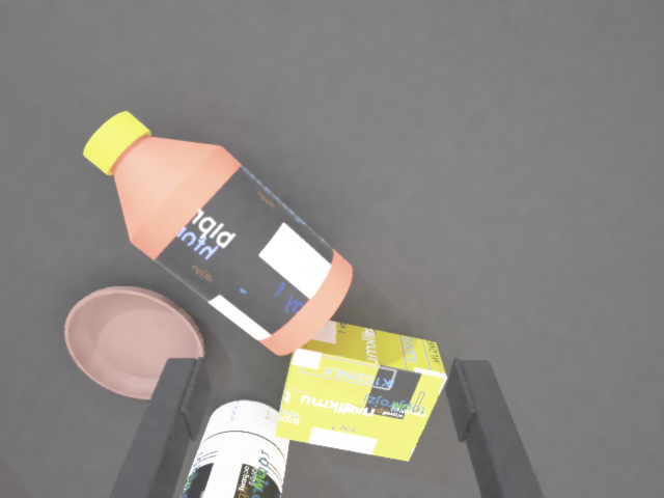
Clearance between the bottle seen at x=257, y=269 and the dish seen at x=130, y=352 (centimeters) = 4.6 cm
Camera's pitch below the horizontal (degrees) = 64 degrees
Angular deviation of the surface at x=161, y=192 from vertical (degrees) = 49 degrees
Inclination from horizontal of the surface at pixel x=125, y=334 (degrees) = 0 degrees
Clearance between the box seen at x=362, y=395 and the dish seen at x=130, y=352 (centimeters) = 6.1 cm
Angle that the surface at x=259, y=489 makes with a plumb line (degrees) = 0 degrees
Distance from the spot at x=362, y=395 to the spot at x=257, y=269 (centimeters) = 12.4 cm
